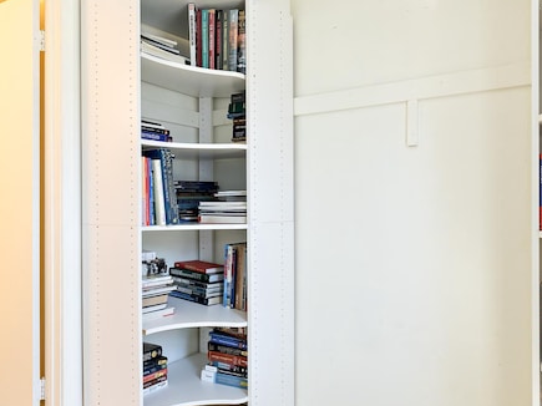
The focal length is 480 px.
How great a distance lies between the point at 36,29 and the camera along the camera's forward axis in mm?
2024

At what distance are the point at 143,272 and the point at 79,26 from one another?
1110 mm

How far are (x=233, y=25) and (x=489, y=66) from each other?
1069mm

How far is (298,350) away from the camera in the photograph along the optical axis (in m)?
2.33

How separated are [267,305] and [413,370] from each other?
0.67m

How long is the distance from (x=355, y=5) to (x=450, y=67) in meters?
0.53

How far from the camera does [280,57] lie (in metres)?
2.24

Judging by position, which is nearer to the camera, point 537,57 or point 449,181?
point 537,57

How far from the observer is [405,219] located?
2049mm

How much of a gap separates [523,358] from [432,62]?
1197mm

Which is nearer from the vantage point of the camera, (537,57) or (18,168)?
(537,57)

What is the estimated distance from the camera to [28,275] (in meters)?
2.03

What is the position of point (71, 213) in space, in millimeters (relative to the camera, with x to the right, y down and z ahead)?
(-854, 46, 2013)

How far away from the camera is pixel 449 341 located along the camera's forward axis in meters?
1.96

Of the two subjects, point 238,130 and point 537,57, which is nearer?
point 537,57

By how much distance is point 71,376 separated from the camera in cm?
200

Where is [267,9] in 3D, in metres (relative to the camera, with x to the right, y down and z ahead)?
(-0.02, -0.86, 2.15)

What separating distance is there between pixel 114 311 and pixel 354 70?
1.47 meters

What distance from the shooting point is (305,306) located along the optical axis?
2.30m

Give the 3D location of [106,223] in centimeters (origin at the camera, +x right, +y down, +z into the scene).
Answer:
(-68, 9, 194)

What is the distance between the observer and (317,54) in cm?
229
